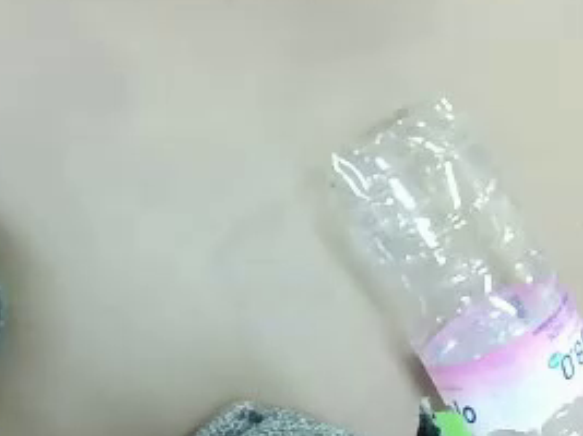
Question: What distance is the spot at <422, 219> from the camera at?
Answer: 250 millimetres

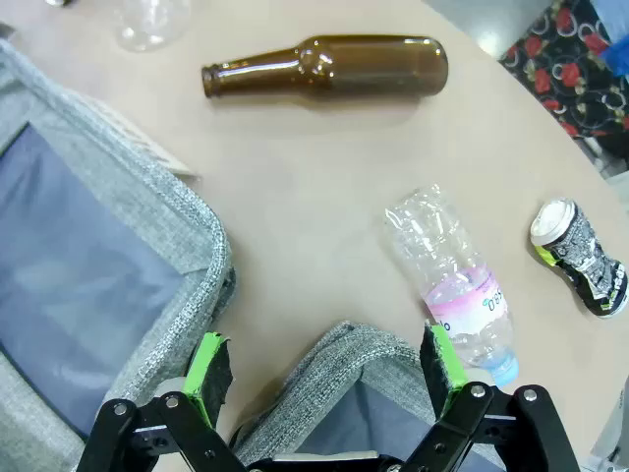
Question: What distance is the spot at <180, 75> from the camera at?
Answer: 269 millimetres

